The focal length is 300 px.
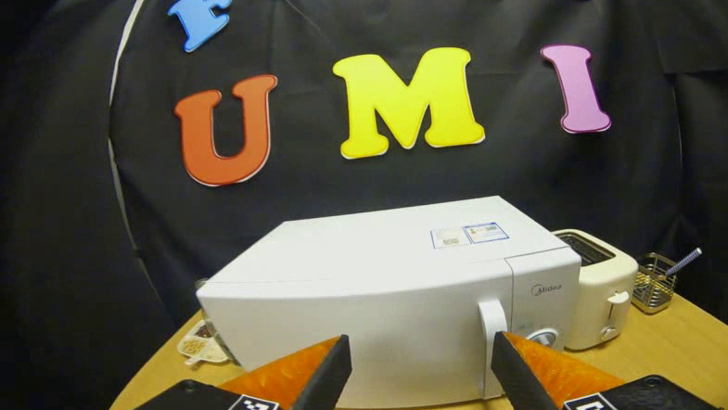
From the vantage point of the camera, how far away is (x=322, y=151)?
65.9 centimetres

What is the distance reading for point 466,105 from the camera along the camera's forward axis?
2.041 ft

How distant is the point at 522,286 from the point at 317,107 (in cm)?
59.7

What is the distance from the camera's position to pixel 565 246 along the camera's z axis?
8.81 inches

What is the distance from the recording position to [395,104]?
0.637 meters

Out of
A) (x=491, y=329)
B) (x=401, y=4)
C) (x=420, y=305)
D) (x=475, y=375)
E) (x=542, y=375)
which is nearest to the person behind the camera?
(x=542, y=375)

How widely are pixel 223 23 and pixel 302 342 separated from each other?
874 millimetres

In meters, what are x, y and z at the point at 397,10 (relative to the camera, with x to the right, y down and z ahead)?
(0.051, -0.556, 0.597)

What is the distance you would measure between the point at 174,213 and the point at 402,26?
0.784 metres

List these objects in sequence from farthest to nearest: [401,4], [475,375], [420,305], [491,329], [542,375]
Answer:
[401,4] → [475,375] → [420,305] → [491,329] → [542,375]

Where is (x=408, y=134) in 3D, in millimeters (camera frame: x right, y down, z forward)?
(95, -182, 644)

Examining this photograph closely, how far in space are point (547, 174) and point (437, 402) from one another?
0.610 meters

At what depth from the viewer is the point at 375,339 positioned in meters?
0.248

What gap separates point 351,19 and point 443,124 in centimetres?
39.2

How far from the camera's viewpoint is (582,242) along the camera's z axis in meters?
0.379

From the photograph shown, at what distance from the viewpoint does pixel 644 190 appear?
56.3cm

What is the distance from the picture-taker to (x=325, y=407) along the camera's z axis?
9.6cm

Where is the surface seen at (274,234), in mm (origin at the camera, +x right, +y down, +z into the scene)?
(-139, 49, 442)

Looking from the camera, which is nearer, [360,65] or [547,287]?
[547,287]

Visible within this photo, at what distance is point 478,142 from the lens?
0.632 metres

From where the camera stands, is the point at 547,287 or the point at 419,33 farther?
the point at 419,33

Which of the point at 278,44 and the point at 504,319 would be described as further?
the point at 278,44

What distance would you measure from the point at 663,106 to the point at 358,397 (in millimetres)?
1110
